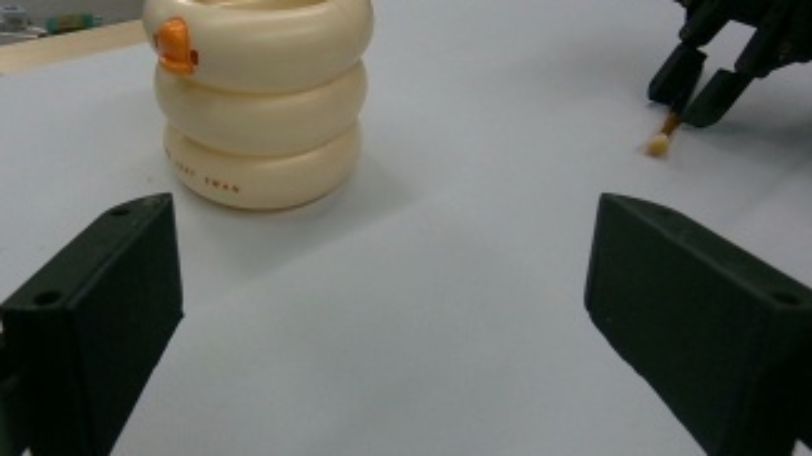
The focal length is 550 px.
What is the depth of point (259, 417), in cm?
18.7
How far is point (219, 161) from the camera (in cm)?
24.9
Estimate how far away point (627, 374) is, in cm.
21.1
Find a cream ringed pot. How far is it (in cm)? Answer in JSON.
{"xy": [261, 83], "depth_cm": 22.1}
